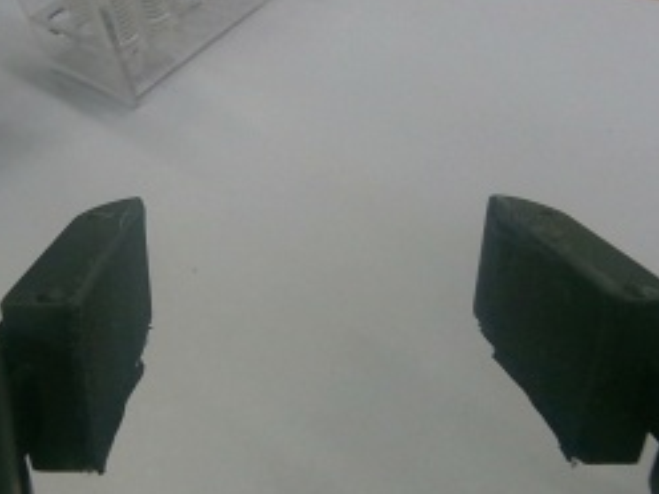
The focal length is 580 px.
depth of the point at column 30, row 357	0.07 metres
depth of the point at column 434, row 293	0.23 metres
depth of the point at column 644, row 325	0.08 metres
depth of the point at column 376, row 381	0.21 metres
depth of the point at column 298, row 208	0.26 metres
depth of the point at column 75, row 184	0.27 metres
